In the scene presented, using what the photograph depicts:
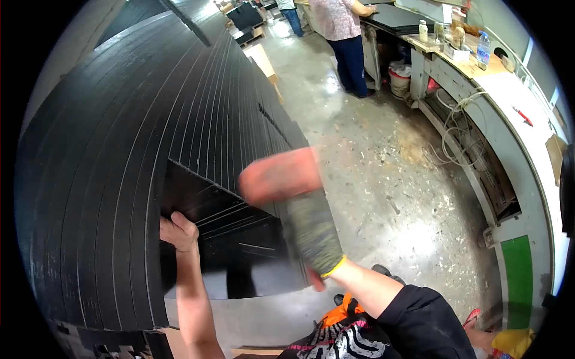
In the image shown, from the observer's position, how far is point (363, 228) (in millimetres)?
1292

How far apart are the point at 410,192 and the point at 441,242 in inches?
18.38

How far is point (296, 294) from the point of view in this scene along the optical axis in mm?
1205

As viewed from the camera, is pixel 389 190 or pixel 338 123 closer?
pixel 389 190

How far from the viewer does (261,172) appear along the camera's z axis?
0.812ft

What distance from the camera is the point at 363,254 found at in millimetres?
1229

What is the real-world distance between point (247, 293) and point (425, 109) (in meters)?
1.715

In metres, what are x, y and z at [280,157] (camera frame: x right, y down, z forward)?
(-0.019, -0.045, 0.245)

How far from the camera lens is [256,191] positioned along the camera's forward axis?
255 millimetres

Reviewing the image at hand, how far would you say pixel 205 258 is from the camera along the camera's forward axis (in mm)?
429

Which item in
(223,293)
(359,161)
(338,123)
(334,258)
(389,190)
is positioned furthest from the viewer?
(338,123)

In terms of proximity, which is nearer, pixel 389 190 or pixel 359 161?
pixel 389 190

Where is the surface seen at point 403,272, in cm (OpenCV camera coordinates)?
(77.1, 58.4, 104.7)

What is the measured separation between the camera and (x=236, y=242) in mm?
410

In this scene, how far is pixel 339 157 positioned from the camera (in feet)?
5.068

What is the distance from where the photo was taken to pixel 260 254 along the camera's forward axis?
37.8cm

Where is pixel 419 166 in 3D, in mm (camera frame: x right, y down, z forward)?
(1000, -198, 1220)

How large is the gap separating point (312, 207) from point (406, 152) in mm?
1405

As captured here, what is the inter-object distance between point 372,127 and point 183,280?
5.598 feet

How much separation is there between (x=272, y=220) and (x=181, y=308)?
281mm

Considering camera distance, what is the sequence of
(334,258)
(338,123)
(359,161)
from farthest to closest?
(338,123) → (359,161) → (334,258)

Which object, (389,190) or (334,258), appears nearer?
(334,258)

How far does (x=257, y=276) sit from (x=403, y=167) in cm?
136.1
